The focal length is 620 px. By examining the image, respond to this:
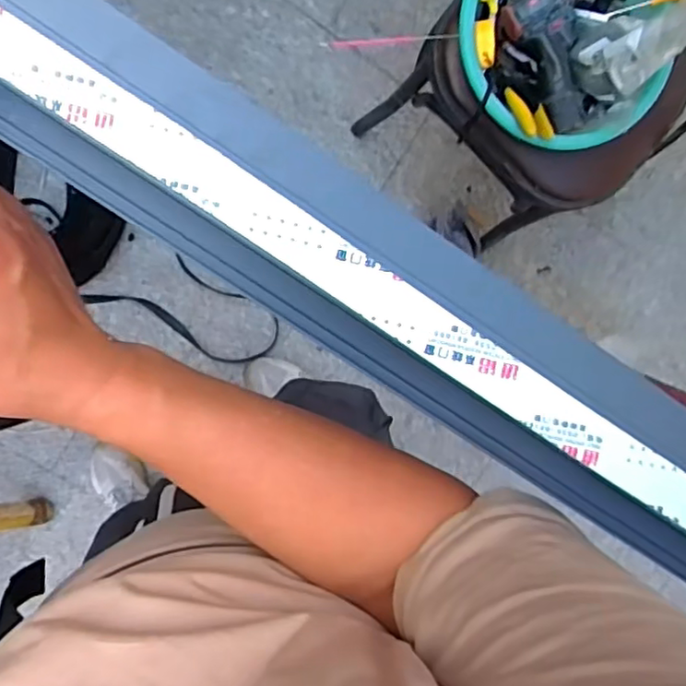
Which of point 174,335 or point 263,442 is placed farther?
point 174,335

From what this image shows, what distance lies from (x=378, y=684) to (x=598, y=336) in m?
1.548

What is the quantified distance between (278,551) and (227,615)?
55 millimetres

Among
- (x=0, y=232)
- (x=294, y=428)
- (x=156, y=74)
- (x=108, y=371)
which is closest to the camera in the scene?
(x=156, y=74)

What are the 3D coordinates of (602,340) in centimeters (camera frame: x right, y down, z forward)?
(67.5, -0.5, 167.1)

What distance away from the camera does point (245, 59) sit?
1.439 m

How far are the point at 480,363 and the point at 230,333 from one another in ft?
4.053

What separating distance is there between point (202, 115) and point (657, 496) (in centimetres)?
28.3

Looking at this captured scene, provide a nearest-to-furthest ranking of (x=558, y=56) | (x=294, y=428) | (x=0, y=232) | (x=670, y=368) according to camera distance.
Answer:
(x=0, y=232) → (x=294, y=428) → (x=558, y=56) → (x=670, y=368)

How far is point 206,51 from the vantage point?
1.434 metres

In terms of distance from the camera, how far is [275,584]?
369 millimetres

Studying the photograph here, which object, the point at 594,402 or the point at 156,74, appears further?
the point at 594,402

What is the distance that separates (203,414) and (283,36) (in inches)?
52.48

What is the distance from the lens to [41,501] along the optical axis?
1.397m

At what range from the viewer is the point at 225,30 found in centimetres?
143.4

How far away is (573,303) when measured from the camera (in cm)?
171.9

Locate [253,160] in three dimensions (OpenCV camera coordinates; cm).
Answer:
(-4.0, -8.0, 27.4)

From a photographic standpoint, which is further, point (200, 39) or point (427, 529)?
point (200, 39)

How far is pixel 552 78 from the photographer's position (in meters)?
0.943

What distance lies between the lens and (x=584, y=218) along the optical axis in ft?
5.456

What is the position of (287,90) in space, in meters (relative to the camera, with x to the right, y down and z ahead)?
(-0.131, -0.581, 1.443)

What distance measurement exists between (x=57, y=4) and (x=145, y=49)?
0.128 ft

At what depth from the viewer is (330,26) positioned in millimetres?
1480
